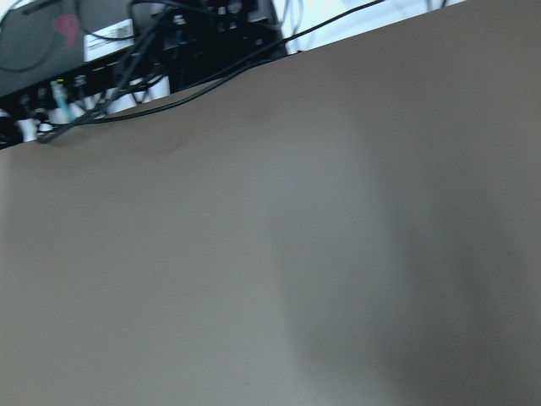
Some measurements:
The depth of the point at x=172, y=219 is 0.406 m.
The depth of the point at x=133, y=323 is 0.374 m.
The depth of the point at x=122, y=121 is 0.477 m.
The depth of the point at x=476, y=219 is 0.328 m.
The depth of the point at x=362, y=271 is 0.336 m.
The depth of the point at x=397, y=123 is 0.380 m.
